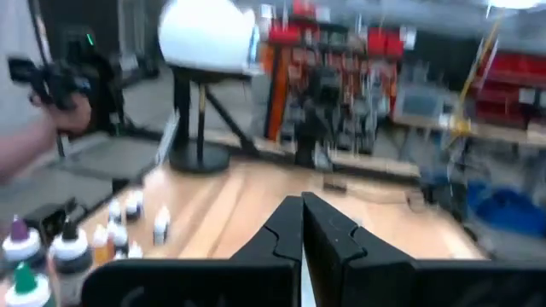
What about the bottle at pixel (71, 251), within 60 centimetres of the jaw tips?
yes
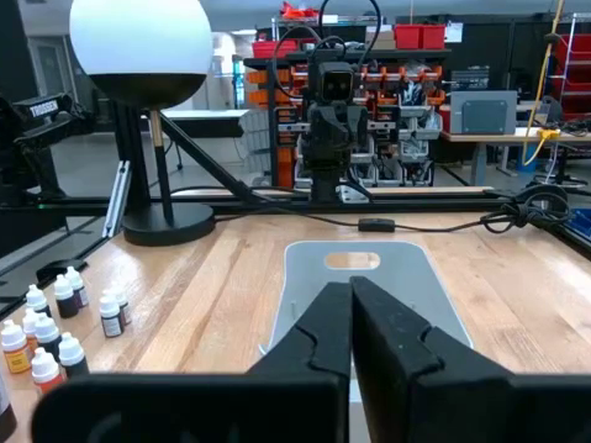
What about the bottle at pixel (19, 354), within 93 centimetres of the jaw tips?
yes
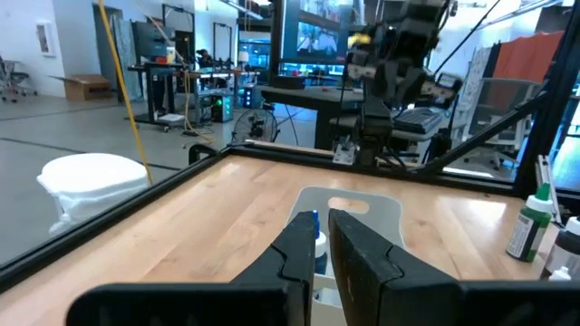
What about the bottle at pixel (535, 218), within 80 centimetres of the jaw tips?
yes
